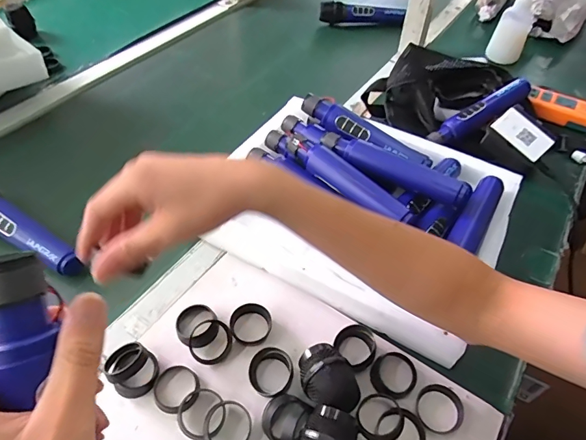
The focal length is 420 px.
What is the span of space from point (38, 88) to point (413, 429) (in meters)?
0.79

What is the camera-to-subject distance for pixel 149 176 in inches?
11.42

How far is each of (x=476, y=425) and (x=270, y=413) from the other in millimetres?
198

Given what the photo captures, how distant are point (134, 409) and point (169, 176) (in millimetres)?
247

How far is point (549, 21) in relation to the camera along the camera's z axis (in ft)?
2.87

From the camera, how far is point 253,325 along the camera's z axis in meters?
0.46

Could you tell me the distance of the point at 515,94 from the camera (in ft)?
2.18

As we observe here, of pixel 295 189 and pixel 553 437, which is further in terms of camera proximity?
pixel 553 437

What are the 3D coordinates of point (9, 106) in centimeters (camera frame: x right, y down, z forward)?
(-47.6, -19.0, 70.4)

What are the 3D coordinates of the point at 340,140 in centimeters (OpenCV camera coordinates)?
(6.2, -10.3, 55.0)

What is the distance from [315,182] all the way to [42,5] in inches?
33.64

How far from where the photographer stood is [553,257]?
0.53 meters

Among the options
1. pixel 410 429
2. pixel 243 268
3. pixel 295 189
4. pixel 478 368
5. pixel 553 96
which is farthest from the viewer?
pixel 553 96

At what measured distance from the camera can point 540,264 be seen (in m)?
0.53

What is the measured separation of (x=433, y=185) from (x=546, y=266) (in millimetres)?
184

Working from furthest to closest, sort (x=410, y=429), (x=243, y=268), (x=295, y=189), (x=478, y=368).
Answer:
(x=243, y=268) → (x=478, y=368) → (x=410, y=429) → (x=295, y=189)

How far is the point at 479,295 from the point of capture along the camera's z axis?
333 mm

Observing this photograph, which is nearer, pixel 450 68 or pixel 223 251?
pixel 223 251

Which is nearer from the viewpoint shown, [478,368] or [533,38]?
[478,368]

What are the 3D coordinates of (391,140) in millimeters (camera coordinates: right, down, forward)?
(131, -106, 557)

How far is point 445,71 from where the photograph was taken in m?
0.69

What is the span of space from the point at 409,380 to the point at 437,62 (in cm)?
52.0

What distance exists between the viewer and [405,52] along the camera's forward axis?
0.67 m
